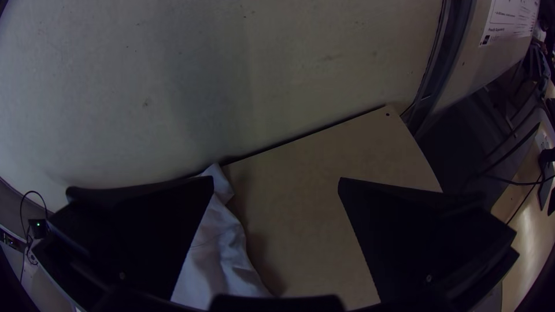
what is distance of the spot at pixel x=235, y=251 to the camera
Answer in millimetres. 259 millimetres
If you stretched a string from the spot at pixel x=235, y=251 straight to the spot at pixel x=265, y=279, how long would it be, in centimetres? 6.5 centimetres
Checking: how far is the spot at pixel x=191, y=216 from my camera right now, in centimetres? 8.0 centimetres
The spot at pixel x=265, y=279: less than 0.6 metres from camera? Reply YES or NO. YES
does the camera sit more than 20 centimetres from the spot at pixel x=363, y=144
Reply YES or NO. YES
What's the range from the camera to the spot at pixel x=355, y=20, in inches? 8.2 inches
